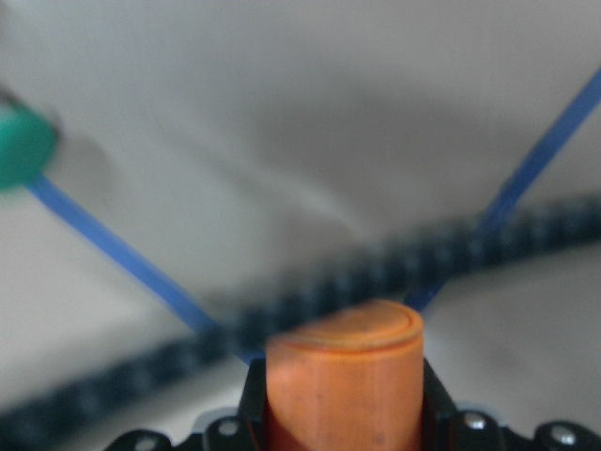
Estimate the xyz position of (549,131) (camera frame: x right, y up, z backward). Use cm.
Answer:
(10.8, 4.2, -19.0)

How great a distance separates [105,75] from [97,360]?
0.425 feet

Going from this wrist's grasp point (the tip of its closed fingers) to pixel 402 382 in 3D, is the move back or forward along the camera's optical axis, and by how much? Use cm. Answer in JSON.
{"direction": "back", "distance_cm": 4.3}

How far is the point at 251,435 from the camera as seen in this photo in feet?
0.343

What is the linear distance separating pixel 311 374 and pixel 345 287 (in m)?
0.080

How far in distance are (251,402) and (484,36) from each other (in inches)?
6.80

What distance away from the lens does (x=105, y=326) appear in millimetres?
201

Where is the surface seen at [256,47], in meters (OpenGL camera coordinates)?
(-0.020, 0.078, -0.189)

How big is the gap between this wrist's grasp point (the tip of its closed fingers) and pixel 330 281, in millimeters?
50

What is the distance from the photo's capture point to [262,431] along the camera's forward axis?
0.112m

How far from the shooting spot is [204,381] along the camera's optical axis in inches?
7.99

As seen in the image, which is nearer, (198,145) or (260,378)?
(260,378)

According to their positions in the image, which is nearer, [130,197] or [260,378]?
[260,378]

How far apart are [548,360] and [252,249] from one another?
0.477 feet

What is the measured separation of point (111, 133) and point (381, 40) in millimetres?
125

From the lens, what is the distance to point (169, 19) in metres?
0.188

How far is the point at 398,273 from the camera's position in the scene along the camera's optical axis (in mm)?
197

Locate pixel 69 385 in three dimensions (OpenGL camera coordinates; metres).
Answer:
(-0.109, -0.074, -0.202)

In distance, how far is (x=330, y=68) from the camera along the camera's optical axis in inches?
7.44

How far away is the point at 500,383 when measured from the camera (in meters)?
0.201

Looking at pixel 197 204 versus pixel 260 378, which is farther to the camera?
pixel 197 204

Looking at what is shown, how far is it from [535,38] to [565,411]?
169 mm

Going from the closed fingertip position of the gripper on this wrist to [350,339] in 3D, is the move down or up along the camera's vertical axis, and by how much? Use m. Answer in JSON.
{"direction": "up", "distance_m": 0.027}

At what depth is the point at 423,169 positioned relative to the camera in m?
0.193

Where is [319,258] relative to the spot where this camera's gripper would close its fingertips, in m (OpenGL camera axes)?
(-0.005, 0.043, -0.037)
